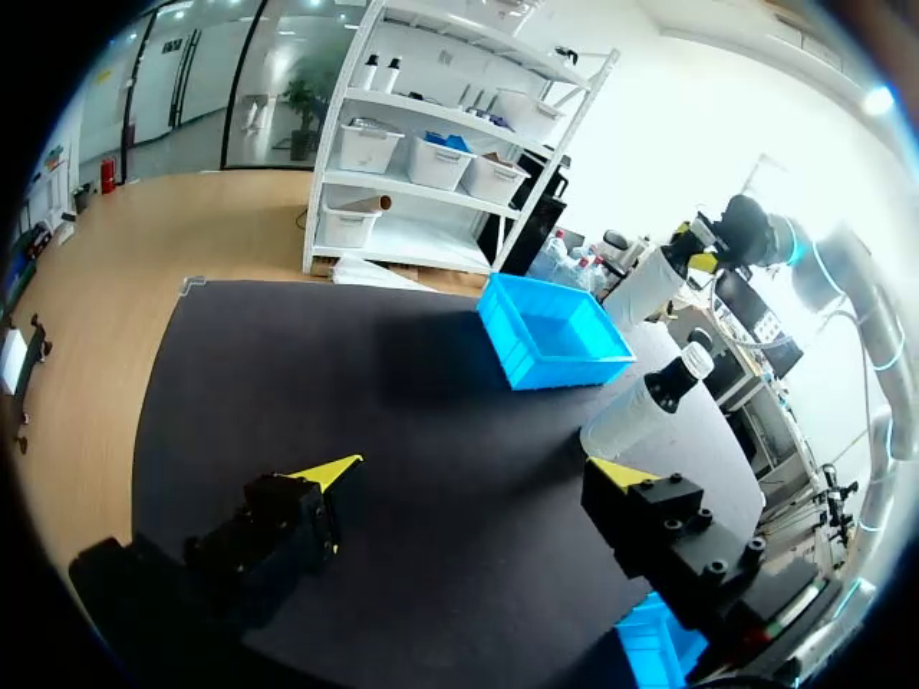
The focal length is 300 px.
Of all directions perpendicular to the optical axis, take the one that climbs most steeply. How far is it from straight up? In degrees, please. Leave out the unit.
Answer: 41
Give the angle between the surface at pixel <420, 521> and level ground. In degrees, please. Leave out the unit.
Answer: 0
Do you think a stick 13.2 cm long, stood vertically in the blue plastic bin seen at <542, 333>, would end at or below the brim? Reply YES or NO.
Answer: NO.
